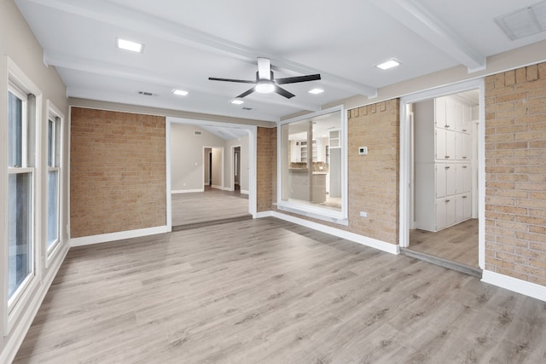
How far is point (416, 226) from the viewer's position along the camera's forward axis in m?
4.95

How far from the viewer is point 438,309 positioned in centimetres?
232

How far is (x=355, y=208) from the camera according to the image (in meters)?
4.41

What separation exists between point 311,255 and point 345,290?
1100mm

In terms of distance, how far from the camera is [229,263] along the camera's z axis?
11.3ft

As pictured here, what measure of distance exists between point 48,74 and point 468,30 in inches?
167

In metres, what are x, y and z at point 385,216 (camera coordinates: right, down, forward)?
(1.74, 0.54, 3.95)

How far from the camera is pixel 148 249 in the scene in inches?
159

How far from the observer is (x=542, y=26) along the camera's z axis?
86.2 inches

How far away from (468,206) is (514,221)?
3.40m

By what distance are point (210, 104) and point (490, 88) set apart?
4.26 meters

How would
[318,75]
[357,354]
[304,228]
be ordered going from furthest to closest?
[304,228] → [318,75] → [357,354]

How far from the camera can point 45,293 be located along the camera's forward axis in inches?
103

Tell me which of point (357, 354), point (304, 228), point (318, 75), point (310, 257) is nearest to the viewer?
point (357, 354)

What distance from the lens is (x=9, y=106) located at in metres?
2.04

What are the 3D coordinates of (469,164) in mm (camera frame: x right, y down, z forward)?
(4306, -374, 5570)

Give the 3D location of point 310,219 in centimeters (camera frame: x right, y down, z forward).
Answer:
(81, 81, 546)

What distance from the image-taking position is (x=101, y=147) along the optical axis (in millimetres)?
4387

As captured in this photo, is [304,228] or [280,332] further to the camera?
[304,228]

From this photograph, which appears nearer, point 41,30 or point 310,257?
point 41,30

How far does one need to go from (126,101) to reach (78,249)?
2565mm

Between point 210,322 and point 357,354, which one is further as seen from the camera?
point 210,322

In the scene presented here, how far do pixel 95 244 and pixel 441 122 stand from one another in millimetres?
6563
